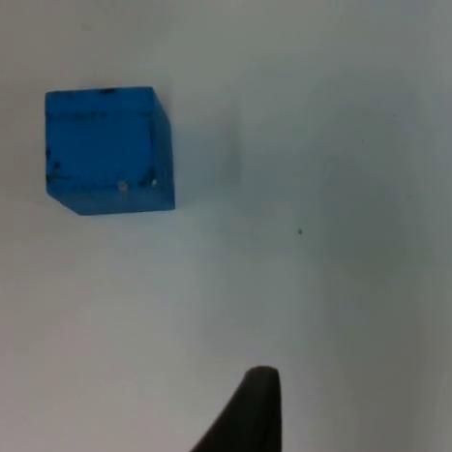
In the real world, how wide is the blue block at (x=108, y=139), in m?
That'd be about 0.063m.
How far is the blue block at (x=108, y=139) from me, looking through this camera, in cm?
Looks like 27.7cm.
